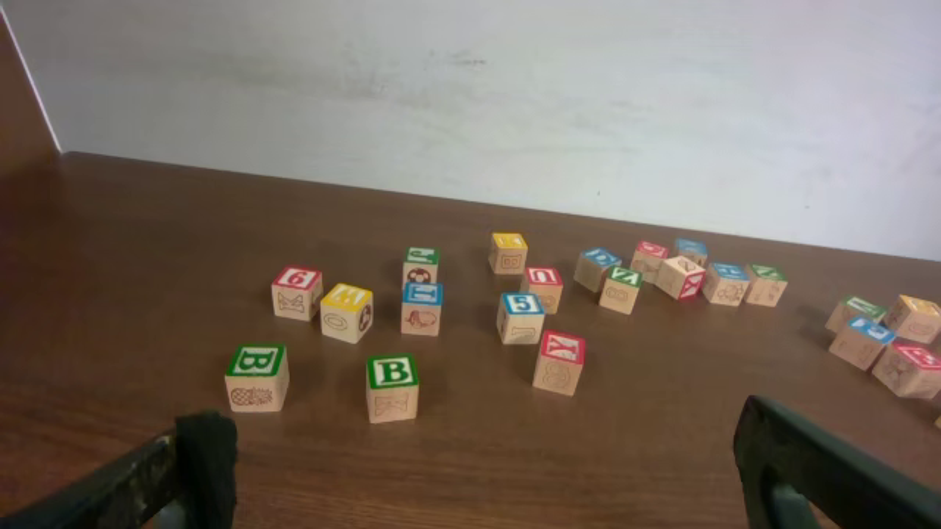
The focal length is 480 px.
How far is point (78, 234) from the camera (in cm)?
45.1
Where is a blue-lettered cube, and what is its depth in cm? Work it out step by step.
Location: (422, 296)
Endpoints: (420, 333), (423, 283)
Size in the image = √((423 − 420)² + (333 − 283)²) = 50 px
Real size ≈ 3.9 cm
Depth = focal length × real size ÷ size in the image = 480 × 3.9 ÷ 50 = 37.4 cm
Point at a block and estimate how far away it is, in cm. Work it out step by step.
Location: (256, 375)
Endpoints: (257, 344), (257, 412)
Size in the image = 412 − 344 = 68 px
Real size ≈ 4.1 cm
Depth = focal length × real size ÷ size in the image = 480 × 4.1 ÷ 68 = 28.9 cm
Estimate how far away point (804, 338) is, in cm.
44.0
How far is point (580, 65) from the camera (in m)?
0.53
